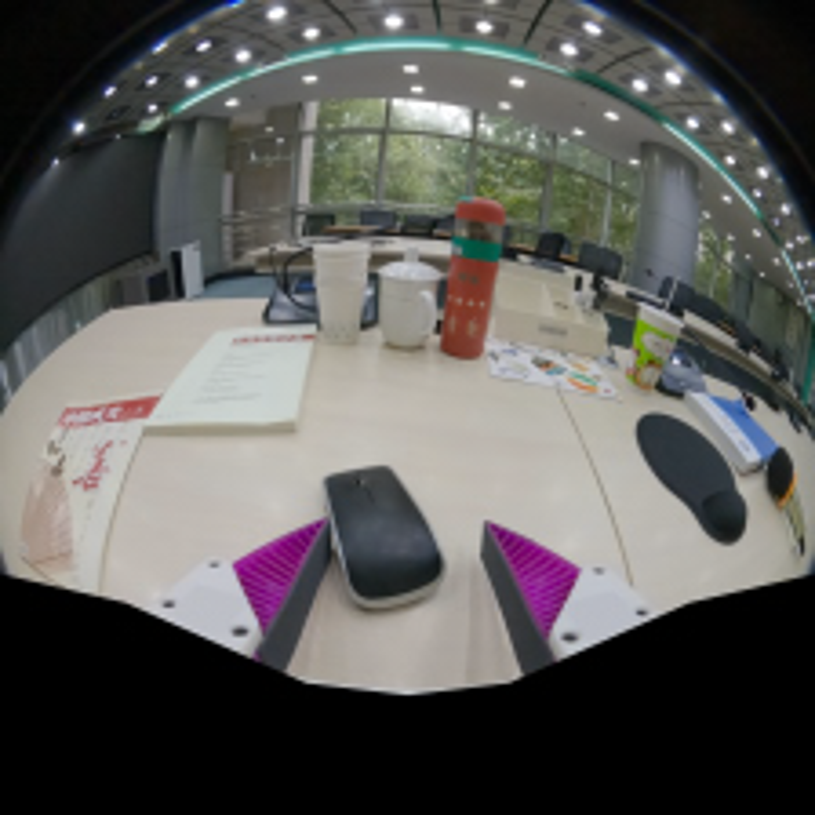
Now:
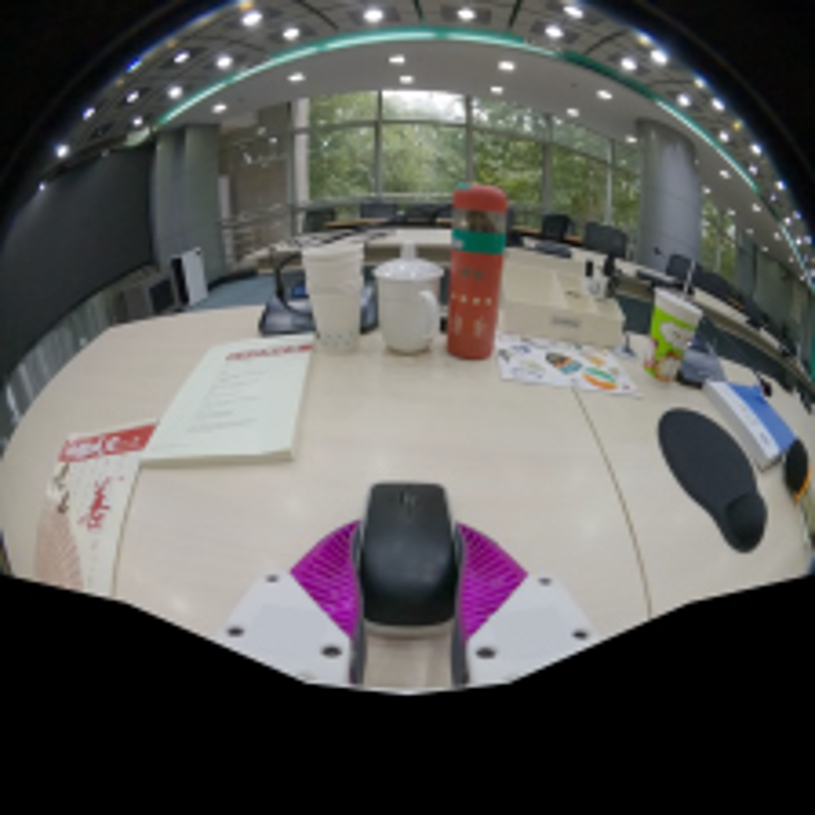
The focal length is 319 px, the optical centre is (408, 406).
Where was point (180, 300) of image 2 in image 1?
[176, 292]
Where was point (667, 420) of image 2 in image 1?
[645, 422]
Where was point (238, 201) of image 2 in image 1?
[240, 199]
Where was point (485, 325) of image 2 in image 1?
[478, 326]
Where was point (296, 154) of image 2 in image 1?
[302, 156]
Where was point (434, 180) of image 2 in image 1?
[434, 192]
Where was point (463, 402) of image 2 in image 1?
[455, 392]
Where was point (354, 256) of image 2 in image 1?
[361, 255]
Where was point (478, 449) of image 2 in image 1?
[467, 432]
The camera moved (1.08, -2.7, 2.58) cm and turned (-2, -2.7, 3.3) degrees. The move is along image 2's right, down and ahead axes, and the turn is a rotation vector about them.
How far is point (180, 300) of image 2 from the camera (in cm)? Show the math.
Same point in image 1: (176, 292)
Lens distortion: too large to triangulate
Depth ≈ 324.8 cm
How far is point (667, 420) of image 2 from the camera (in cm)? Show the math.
Same point in image 1: (645, 422)
Lens distortion: too large to triangulate
Depth ≈ 30.1 cm
